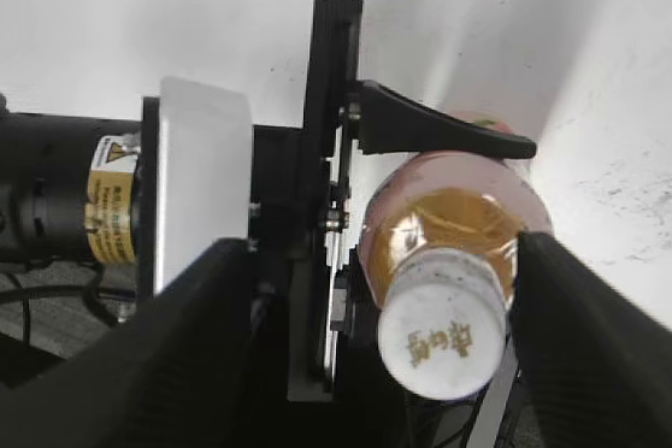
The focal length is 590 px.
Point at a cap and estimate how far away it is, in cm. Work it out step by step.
Pixel: (442, 318)
Opposite edges: (441, 248), (441, 399)
Size in the image = 399 - 248 = 151 px
Real size ≈ 3.6 cm
Distance from the camera = focal length × real size / size in the image = 590 × 3.6 / 151 = 14.1 cm
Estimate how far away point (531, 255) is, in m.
0.106
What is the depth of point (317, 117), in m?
0.218
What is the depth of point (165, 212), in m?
0.147
